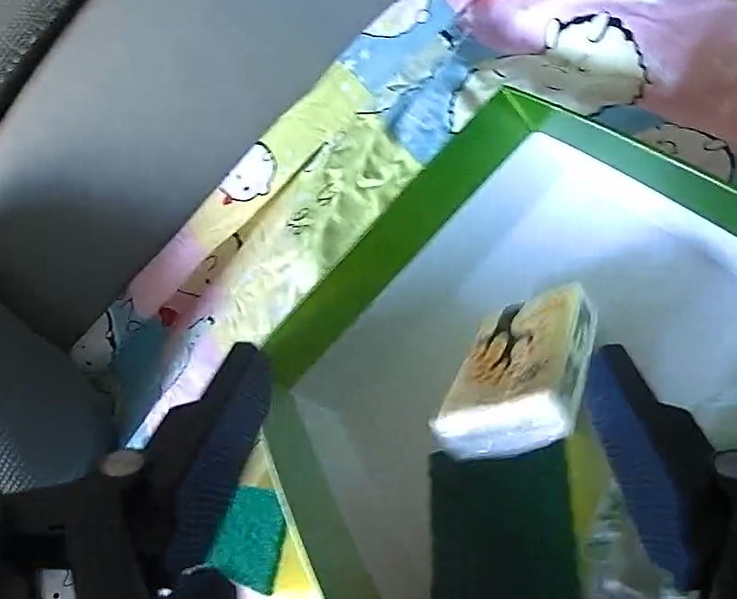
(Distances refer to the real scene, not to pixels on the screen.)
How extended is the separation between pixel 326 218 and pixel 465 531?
1.025ft

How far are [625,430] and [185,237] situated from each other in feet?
1.878

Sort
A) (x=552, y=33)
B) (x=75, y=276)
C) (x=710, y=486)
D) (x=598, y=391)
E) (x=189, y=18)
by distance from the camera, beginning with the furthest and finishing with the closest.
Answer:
(x=75, y=276) → (x=189, y=18) → (x=552, y=33) → (x=598, y=391) → (x=710, y=486)

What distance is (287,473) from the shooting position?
9.16 inches

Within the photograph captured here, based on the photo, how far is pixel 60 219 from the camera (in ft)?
1.925

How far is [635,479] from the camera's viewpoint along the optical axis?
0.276 feet

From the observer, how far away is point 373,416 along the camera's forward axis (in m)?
0.305

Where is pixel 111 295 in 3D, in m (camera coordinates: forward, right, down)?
(0.635, -0.317, 0.005)

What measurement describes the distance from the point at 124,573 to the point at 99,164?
60.0cm

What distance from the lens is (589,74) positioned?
13.76 inches

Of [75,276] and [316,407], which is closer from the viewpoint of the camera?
[316,407]

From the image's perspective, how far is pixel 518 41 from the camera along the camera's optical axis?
43.8 cm

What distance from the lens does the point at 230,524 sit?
310mm

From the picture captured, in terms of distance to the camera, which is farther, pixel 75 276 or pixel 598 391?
pixel 75 276

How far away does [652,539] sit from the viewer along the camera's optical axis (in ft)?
0.249

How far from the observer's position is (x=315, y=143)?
548 mm

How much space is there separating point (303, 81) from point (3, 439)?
0.504 m

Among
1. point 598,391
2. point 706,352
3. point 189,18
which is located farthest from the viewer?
point 189,18

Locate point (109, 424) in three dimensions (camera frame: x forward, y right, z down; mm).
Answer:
(577, -296, 150)

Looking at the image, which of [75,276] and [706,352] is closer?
[706,352]

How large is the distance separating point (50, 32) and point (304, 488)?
0.550 m

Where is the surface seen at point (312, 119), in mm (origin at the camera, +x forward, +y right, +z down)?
(543, -59, -181)

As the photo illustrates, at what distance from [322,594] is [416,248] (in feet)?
0.570
